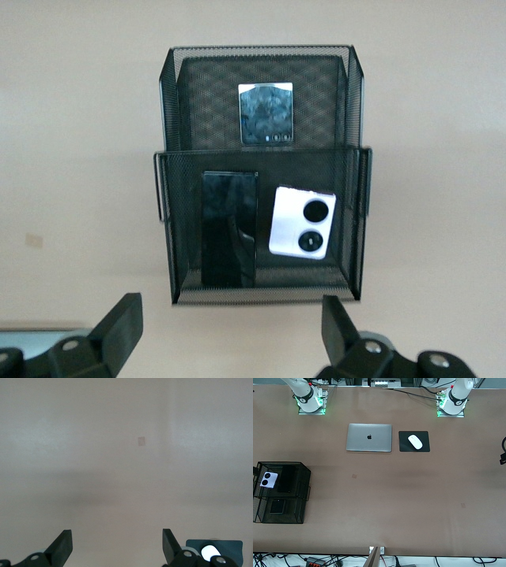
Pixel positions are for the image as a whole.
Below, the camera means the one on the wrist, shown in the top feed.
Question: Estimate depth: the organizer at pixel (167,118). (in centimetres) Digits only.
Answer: 39.0

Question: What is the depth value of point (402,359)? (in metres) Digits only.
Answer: 0.106

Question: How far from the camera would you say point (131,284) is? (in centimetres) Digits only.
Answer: 55.4

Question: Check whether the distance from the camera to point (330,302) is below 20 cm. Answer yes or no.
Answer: Yes.

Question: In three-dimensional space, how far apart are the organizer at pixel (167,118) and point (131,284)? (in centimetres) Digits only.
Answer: 33.1

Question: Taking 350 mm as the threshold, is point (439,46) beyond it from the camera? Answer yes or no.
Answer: Yes.

